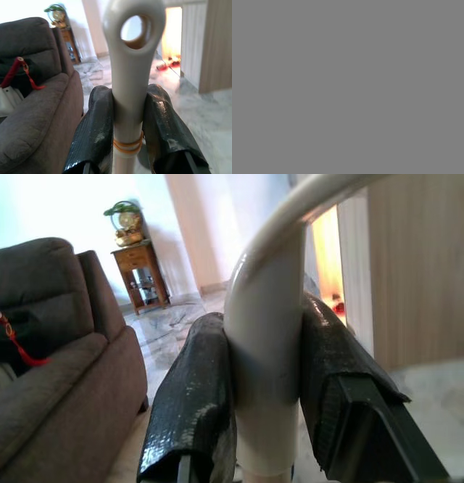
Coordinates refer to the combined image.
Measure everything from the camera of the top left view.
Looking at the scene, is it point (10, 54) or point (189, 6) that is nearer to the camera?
point (10, 54)

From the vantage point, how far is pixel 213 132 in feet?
3.124

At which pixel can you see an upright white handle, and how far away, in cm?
(130,80), 7.2 cm

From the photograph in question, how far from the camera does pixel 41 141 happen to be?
21.88 inches

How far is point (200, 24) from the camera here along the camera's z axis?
3.700 feet

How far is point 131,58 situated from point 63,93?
2.863 ft

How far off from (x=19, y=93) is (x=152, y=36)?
39.30 inches

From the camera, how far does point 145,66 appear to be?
0.070m

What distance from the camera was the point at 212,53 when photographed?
3.774ft

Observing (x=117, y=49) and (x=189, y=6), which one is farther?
(x=189, y=6)

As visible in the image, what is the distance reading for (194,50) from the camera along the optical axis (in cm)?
127.7

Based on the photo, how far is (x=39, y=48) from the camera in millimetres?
906

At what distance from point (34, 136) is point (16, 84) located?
45.5cm

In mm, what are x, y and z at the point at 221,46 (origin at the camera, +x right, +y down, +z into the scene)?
(798, -304, 1123)

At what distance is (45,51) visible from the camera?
91.8cm

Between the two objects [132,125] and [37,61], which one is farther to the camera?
[37,61]

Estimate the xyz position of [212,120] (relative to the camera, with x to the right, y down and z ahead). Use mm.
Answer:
(674, 244, 1041)

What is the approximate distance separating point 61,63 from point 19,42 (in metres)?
0.265
